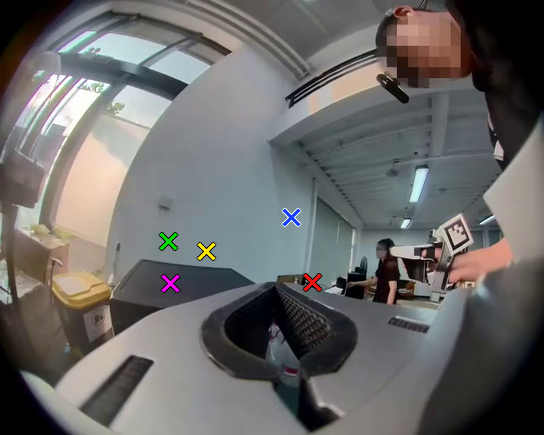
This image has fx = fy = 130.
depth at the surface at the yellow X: 1.04 metres
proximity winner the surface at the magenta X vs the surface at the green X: The surface at the magenta X
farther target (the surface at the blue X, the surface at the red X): The surface at the red X
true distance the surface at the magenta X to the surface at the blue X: 1.60 metres
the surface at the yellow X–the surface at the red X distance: 2.30 metres
